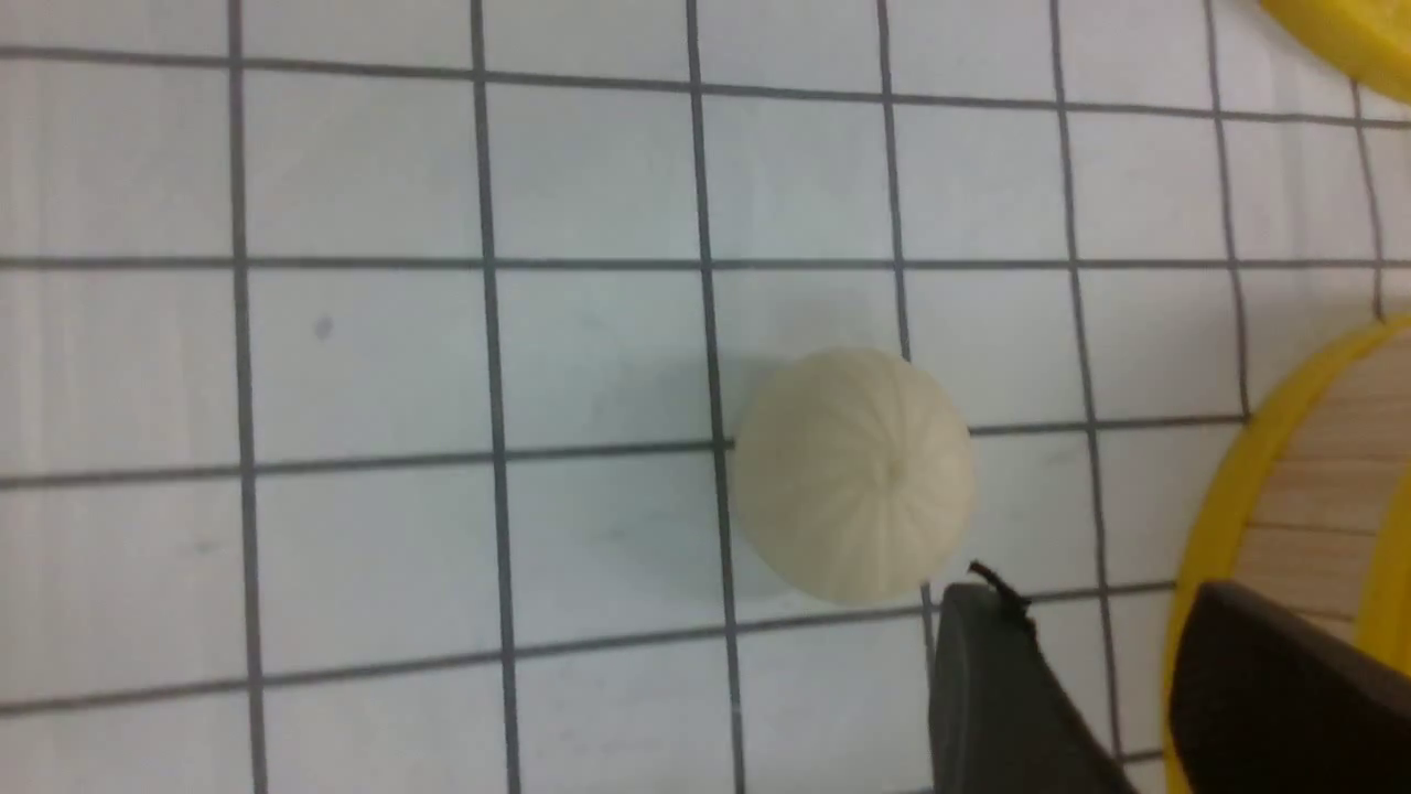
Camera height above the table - 0.22 m.
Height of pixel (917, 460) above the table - 0.03 m.
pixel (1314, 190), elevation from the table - 0.00 m.
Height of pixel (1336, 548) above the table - 0.04 m.
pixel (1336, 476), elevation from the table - 0.03 m.
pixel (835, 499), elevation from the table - 0.03 m.
